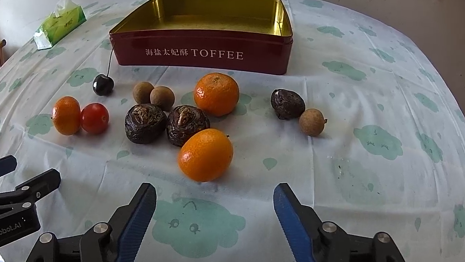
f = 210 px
Trimming the image from the top edge downward, which of the big mandarin seen at (205, 156) or the dark cherry seen at (103, 84) stays visible longer? the big mandarin
Suppose the big mandarin seen at (205, 156) stays put and the dark cherry seen at (103, 84) gets nudged toward it. Seen from the camera, does the dark cherry seen at (103, 84) slide left or right? right
In a mirror-image copy of this picture, where would the red tomato seen at (94, 115) be relative to the big mandarin seen at (205, 156): left or right? right
If the camera wanted to lean toward the dark cherry seen at (103, 84), which way would it lean, right or left? left
With 12 o'clock as straight ahead, which is closer to the direction of the red tomato seen at (94, 115) for a viewer in front of the camera looking back at it: 9 o'clock or 3 o'clock? 3 o'clock
